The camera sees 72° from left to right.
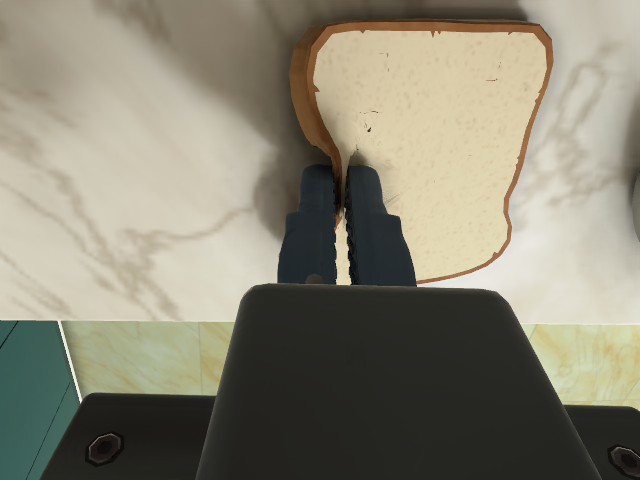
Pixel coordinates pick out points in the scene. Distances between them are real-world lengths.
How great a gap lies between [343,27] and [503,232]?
0.388ft

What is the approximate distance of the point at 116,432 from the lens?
58 mm

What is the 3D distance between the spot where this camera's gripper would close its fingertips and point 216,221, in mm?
62

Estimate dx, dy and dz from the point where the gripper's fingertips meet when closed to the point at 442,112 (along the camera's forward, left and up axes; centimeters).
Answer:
(-0.4, -3.8, 2.7)

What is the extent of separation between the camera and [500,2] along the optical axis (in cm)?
16.0

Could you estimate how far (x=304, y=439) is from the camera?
0.034 m

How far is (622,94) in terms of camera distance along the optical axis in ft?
0.606

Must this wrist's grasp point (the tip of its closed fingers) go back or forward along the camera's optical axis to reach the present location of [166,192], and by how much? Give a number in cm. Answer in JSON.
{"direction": "forward", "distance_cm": 1.9}

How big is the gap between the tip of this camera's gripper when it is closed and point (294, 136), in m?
0.030

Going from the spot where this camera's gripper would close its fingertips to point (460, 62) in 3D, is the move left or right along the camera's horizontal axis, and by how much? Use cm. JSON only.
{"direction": "right", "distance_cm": 4.3}

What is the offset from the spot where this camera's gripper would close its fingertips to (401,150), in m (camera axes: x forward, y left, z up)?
(-0.002, -0.023, 0.013)

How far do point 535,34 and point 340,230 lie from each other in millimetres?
98

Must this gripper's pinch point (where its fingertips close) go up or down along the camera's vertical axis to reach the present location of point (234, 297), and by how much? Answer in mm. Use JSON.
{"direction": "down", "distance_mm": 50}

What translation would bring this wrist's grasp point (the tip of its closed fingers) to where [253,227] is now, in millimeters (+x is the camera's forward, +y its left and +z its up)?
(33, 38, -15)

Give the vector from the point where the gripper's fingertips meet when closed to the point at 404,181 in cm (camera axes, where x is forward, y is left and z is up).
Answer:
(0.5, -2.6, 0.2)

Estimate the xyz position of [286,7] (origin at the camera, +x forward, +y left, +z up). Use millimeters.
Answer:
(153, 12, 81)

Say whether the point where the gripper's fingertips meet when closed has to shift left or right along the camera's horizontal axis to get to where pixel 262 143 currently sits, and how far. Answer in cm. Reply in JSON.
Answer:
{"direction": "left", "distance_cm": 3.1}

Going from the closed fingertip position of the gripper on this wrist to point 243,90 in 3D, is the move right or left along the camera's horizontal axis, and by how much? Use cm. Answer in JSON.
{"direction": "left", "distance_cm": 3.6}

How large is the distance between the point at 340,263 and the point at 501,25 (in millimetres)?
105

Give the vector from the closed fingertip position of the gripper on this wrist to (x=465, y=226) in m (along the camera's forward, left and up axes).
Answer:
(0.029, -0.058, -0.015)
